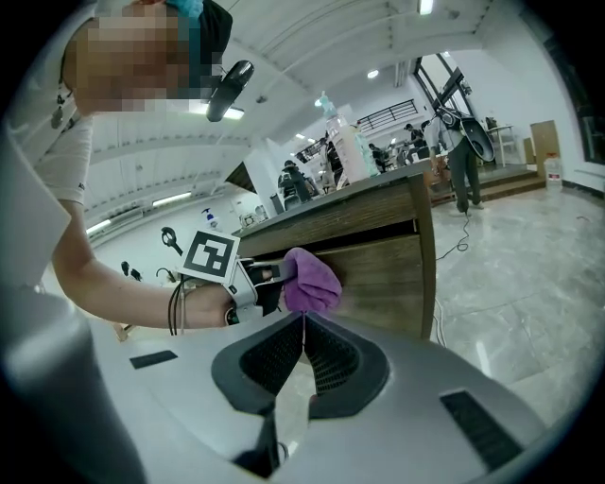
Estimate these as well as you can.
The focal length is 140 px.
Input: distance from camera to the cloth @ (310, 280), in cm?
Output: About 22 centimetres.
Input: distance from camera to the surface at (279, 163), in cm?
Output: About 327 centimetres.
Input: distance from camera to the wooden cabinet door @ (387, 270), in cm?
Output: About 20 centimetres.
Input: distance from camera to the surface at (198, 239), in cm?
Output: About 15 centimetres.
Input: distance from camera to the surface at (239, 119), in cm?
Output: About 217 centimetres.
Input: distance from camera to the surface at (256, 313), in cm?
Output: About 18 centimetres.
